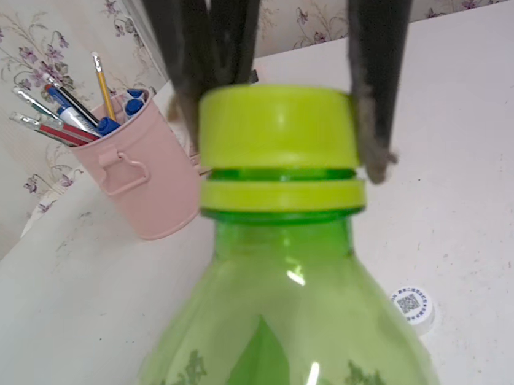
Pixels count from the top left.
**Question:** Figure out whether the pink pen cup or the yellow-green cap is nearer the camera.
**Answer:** The yellow-green cap

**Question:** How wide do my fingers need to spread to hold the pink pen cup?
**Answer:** About 8.2 cm

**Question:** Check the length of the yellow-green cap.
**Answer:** About 2.7 cm

